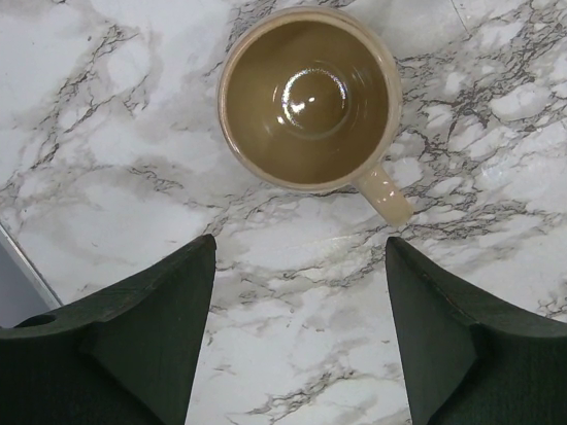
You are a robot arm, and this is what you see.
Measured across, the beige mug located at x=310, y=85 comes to 3.4 inches.
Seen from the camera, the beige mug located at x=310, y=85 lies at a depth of 10.6 inches.
